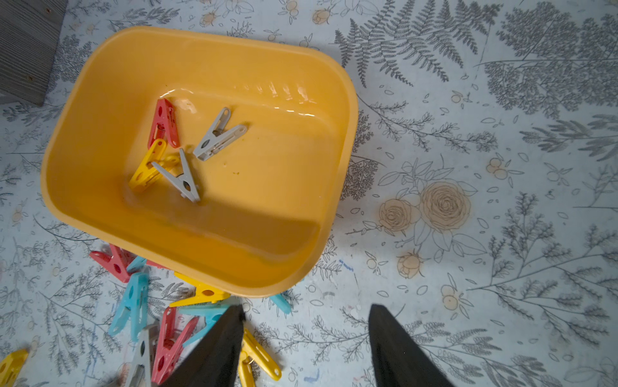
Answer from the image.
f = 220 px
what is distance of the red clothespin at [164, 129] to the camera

roughly 236 mm

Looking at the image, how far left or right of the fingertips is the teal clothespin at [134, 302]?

left by 163 mm

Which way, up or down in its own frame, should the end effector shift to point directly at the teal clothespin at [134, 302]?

down

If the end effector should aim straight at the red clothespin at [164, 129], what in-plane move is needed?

left by 156 mm; up by 40 mm

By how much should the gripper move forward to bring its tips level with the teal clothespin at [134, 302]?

roughly 75 mm

